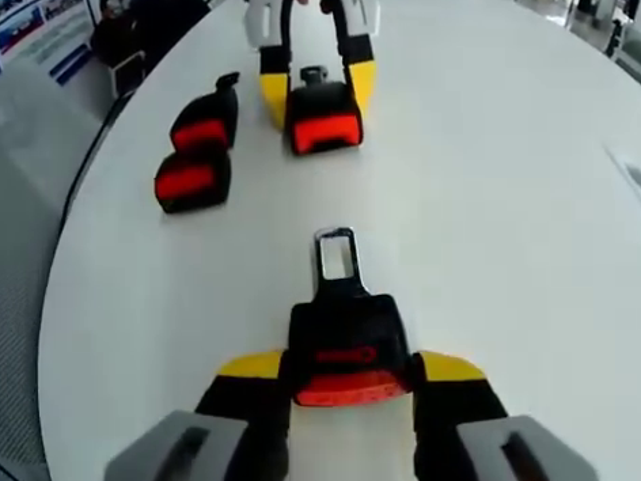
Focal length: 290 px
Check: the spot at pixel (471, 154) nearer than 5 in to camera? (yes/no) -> No
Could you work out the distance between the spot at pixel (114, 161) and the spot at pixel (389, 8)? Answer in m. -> I'd say 0.554 m.
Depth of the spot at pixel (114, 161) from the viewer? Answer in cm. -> 24.0 cm or so.
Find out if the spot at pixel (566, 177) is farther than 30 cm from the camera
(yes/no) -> No
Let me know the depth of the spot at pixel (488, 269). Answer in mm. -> Close to 143 mm.
